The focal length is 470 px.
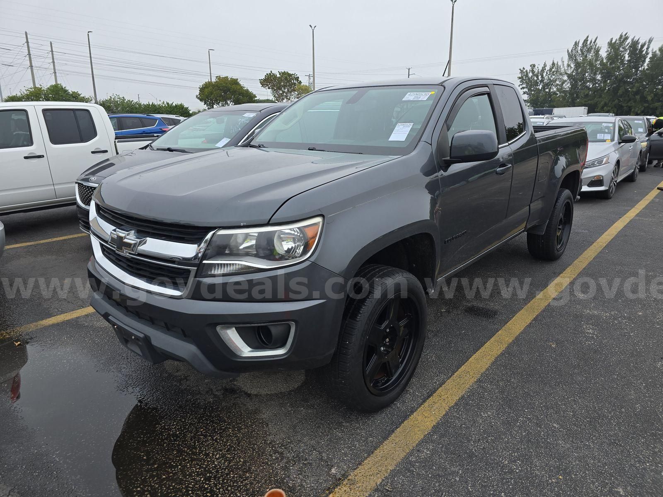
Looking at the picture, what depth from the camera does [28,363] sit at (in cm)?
310

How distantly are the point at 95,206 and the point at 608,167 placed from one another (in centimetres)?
925

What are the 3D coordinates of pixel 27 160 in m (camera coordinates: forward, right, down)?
(6.20, -4.05, -1.17)

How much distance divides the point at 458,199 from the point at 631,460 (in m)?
1.64

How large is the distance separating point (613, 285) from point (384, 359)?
3112 millimetres

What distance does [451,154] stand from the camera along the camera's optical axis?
2.77m

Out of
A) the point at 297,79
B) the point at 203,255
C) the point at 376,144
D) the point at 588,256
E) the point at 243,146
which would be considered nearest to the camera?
the point at 203,255

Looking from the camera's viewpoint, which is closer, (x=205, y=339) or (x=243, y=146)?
(x=205, y=339)

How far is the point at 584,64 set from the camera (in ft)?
216

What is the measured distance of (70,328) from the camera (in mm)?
3598

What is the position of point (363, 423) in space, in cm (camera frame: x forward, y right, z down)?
(250, 17, 94)

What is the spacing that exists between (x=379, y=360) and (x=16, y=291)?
3650 mm

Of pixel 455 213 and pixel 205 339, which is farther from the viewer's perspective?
pixel 455 213

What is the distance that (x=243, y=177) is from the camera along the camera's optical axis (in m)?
2.35

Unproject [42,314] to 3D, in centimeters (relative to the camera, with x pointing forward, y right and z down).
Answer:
(385, -239, 54)

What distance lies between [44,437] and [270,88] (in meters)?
46.3

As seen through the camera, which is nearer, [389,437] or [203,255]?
[203,255]

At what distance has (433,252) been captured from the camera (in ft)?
9.16

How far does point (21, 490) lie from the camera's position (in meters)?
2.04

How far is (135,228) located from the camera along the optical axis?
2248 millimetres

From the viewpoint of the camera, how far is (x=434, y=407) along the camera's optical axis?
2629mm

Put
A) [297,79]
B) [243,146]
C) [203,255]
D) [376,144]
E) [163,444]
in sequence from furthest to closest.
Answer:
[297,79]
[243,146]
[376,144]
[163,444]
[203,255]

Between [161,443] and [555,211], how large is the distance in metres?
4.11
